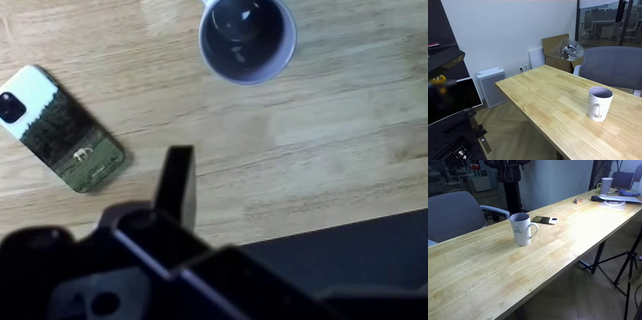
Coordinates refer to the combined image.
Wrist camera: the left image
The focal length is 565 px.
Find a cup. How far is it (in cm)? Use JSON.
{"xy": [248, 36], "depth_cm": 59.7}
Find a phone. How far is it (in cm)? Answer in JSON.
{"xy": [55, 128], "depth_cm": 61.9}
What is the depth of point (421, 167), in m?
0.683
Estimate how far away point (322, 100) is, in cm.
64.4
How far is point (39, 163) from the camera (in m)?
0.639
